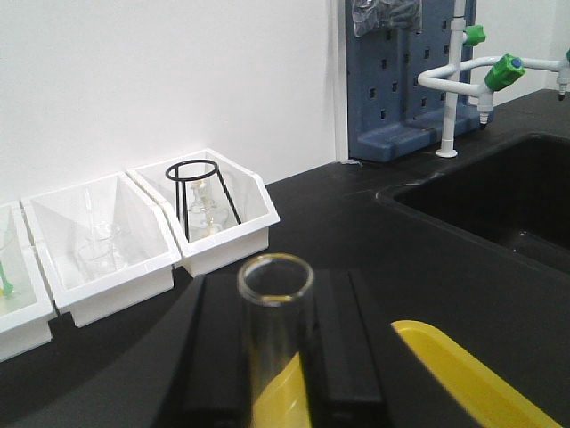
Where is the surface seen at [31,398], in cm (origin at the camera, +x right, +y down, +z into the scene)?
(-25.9, 21.3, 46.5)

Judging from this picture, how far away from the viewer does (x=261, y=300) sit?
0.318ft

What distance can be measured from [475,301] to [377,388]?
0.530 meters

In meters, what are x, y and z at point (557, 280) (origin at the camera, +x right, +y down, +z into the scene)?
(0.355, 0.108, 0.564)

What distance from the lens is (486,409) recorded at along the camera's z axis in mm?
401

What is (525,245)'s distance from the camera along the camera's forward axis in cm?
108.4

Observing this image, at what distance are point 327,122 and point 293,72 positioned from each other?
146mm

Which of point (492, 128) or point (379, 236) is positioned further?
point (492, 128)

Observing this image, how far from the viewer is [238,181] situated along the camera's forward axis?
71.0 cm

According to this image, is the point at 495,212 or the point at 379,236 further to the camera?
the point at 495,212

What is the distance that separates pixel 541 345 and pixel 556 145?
70.2cm

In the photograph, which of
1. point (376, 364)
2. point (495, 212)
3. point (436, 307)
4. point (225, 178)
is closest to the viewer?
point (376, 364)

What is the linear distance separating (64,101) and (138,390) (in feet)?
2.234

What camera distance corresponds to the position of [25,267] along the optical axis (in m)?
0.514

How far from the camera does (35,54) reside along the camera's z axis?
61.9 cm

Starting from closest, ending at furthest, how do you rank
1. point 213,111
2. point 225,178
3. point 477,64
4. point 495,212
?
point 225,178 → point 213,111 → point 477,64 → point 495,212

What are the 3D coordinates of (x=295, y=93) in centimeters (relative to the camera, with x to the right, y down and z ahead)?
(3.7, -20.8, 89.1)

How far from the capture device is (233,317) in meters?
0.096

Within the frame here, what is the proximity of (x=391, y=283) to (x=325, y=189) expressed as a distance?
1.037 feet

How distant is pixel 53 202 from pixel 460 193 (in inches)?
30.63

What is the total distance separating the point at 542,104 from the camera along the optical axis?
49.52 inches

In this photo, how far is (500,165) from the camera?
1.004 metres

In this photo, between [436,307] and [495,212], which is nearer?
[436,307]
